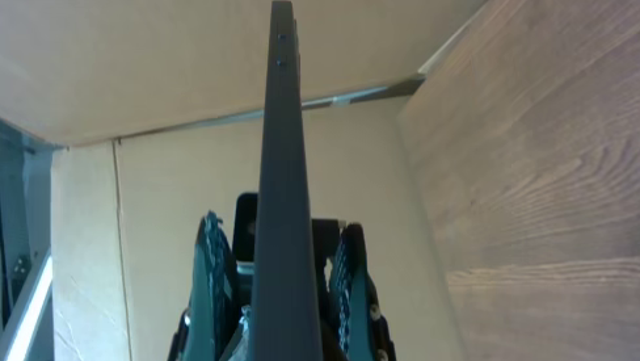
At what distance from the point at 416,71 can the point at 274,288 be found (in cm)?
84.2

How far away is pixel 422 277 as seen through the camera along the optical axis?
0.94 metres

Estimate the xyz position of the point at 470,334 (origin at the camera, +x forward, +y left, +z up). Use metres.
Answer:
(0.884, -0.308, -0.315)

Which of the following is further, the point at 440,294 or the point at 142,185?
the point at 440,294

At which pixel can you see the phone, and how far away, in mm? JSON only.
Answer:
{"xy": [278, 108], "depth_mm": 105}

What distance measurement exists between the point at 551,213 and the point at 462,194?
21.7 cm

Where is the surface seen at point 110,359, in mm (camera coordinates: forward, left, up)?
(797, 405, -346)

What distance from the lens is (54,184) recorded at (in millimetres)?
846

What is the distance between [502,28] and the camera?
23.50 inches

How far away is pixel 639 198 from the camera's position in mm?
456

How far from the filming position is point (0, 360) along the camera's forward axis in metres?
1.96

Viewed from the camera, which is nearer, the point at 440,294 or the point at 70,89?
the point at 70,89

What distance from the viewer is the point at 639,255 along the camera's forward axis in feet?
1.54

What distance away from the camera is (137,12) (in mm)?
468

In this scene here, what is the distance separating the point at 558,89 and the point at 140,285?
78.2 centimetres

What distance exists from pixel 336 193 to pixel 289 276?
870mm

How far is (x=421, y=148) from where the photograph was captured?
0.91 metres

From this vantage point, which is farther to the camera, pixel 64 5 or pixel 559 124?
pixel 559 124

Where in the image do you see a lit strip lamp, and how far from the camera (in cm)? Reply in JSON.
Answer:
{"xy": [24, 332], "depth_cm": 207.8}
